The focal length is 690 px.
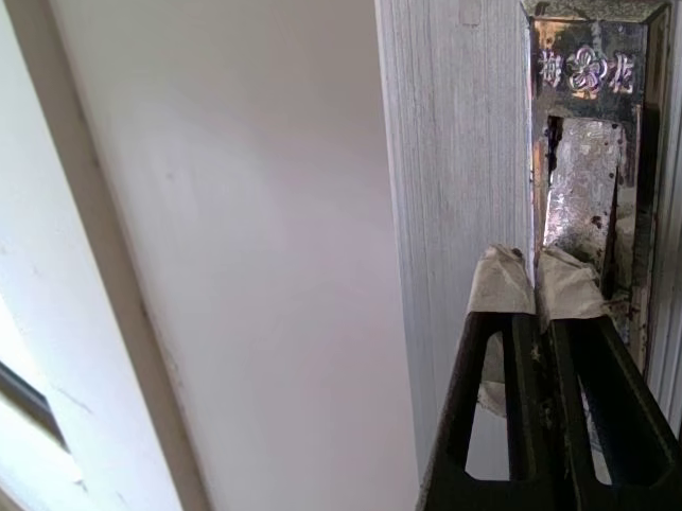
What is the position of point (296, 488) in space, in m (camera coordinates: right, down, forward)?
(-0.046, 0.249, 0.739)

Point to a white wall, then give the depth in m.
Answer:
(239,232), 0.588 m

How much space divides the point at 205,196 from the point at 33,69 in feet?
0.760

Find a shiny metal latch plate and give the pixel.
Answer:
(597, 146)

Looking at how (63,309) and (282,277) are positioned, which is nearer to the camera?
(282,277)

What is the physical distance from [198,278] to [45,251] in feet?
0.991

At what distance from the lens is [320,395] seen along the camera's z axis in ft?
2.026

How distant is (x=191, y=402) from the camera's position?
81.6 cm

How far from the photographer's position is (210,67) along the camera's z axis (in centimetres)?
51.9

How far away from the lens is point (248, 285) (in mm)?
616

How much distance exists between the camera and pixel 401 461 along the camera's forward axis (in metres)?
0.572

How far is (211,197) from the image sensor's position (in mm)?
593

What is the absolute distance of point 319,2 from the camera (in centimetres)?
41.8

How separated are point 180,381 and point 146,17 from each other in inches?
16.20

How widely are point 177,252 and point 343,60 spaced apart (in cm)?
31.4

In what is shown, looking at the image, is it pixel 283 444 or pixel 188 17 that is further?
pixel 283 444

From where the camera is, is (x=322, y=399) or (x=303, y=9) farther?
(x=322, y=399)

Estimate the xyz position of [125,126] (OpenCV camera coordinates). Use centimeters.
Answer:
(-17.9, -10.9, 63.8)

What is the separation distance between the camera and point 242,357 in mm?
684
